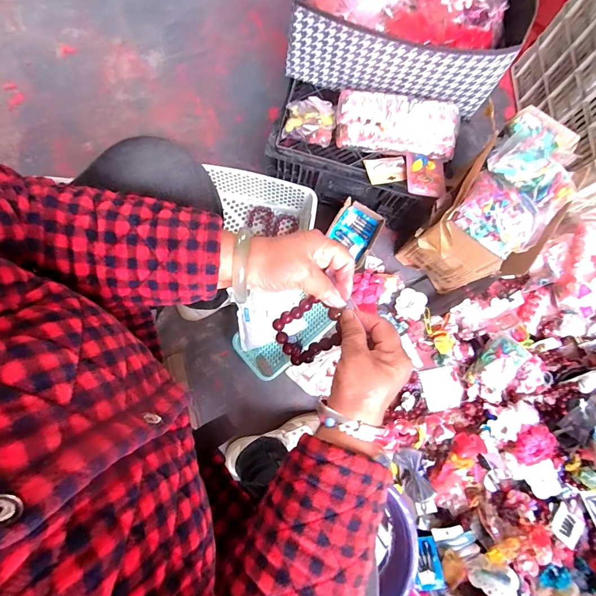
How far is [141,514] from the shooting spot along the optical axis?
0.645 ft

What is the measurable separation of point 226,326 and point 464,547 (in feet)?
2.321

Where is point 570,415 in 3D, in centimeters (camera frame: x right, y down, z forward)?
(61.7, 26.6, 75.9)

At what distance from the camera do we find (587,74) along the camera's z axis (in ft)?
2.527

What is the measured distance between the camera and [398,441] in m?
0.753

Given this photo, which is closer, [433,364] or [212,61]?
[433,364]

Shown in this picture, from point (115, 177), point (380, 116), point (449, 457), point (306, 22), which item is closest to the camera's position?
point (115, 177)

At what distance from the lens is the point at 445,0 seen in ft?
1.881

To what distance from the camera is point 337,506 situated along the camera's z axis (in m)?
0.256

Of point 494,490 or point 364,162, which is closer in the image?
point 364,162

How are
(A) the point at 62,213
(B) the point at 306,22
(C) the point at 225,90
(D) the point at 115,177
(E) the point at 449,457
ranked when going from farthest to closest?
(C) the point at 225,90 > (E) the point at 449,457 > (B) the point at 306,22 > (D) the point at 115,177 > (A) the point at 62,213

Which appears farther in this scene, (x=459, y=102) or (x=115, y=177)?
(x=459, y=102)

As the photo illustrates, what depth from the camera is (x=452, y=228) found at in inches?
24.22

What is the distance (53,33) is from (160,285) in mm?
1094

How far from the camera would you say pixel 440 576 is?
0.698m

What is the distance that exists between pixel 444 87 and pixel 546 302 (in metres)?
0.604

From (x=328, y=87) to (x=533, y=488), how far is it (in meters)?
0.997

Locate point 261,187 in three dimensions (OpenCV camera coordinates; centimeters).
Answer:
(-8.8, -26.5, 80.7)

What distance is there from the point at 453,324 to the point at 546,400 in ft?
0.877

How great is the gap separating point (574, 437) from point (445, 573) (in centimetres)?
40.5

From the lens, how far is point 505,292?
85.5 centimetres

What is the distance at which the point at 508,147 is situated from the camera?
576 mm

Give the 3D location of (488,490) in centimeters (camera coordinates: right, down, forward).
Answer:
(43.0, 43.5, 75.8)
